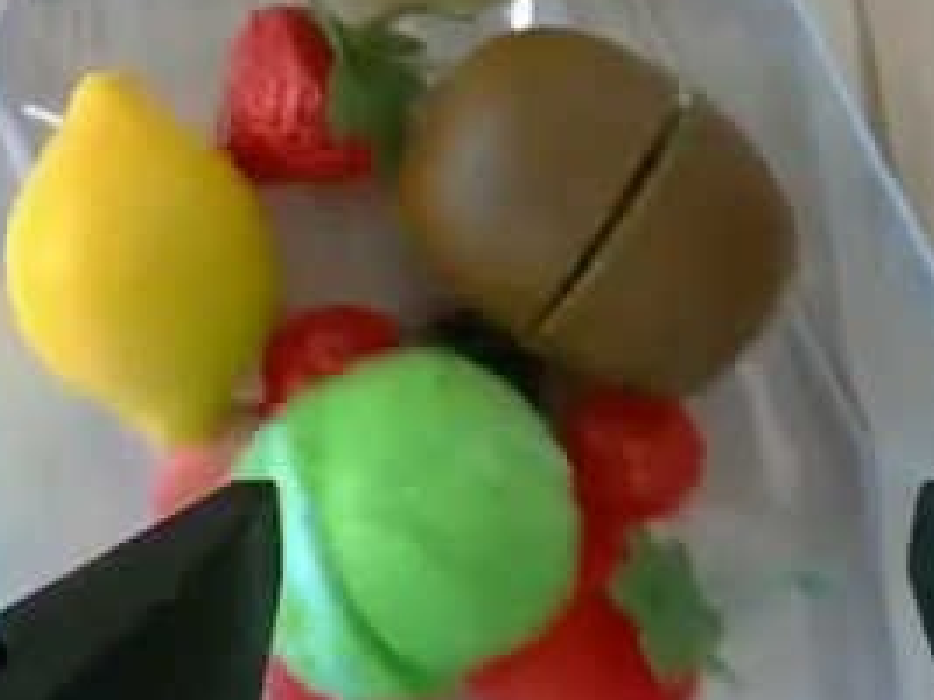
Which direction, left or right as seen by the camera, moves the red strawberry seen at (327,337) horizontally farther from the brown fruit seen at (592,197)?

left

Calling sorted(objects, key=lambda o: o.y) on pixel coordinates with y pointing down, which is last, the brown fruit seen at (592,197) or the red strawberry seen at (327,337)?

the red strawberry

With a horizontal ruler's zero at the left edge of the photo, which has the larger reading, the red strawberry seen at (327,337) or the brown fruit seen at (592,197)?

the brown fruit

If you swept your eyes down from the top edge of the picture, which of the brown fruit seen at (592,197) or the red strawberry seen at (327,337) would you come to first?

the brown fruit

